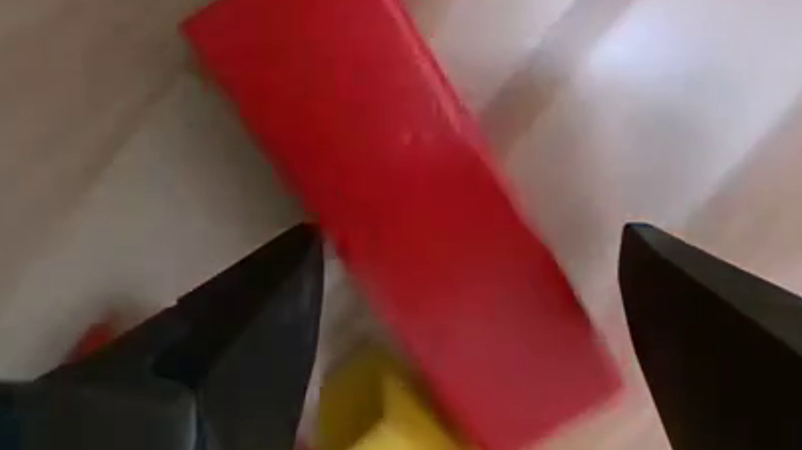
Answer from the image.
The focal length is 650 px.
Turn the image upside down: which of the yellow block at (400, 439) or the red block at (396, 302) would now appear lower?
the red block
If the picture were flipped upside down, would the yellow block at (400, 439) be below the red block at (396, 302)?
no
